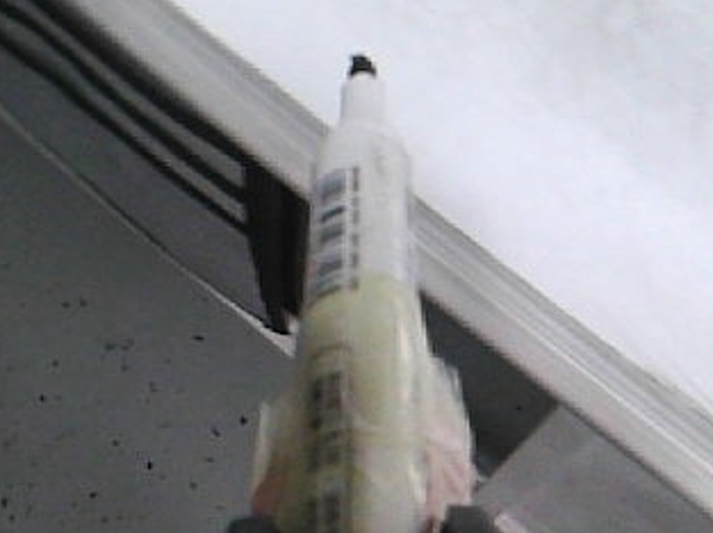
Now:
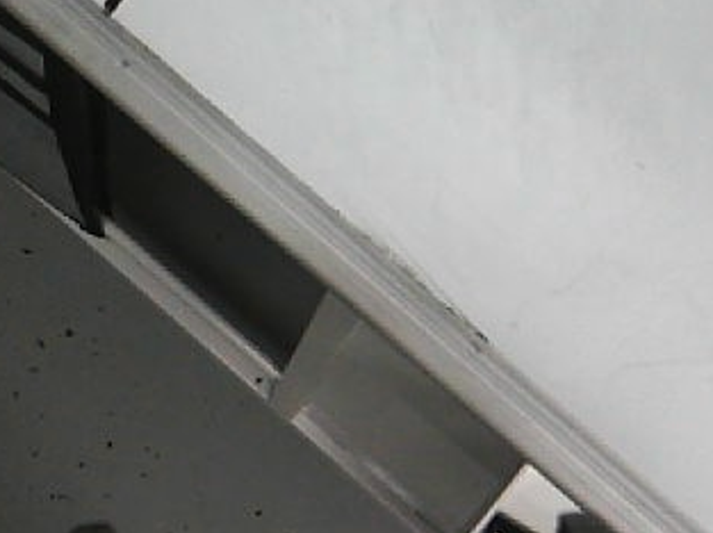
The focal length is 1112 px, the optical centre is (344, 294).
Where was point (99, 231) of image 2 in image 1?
[283, 329]
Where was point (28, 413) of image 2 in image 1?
[205, 505]
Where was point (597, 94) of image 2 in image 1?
out of view
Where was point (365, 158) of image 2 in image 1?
[657, 289]
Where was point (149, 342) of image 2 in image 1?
hidden
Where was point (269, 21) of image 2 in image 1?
[540, 140]
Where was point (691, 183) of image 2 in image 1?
out of view
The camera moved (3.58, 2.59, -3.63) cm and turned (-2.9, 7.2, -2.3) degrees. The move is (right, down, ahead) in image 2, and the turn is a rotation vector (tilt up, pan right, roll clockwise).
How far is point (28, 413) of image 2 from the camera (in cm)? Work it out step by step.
In image 1: (205, 505)
Lens distortion: small
Corrected for the turn = (205, 505) rotated by (2.9, -7.2, 2.3) degrees = (54, 443)
Parallax in y = 443 - 413 = 30 px
Pixels from centre = 443 - 294 = 149 px
Depth = (focal length · move down - pixels from centre · move ahead) / parallax = (1112 · 2.59 - 149 · (-3.63)) / 30 = (2880.08 - (-540.87)) / 30 = 3420.95 / 30 = 114.0 cm
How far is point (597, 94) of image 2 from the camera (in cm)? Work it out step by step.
In image 1: out of view, so can't triangulate
Depth by eye ≈ 27.9 cm
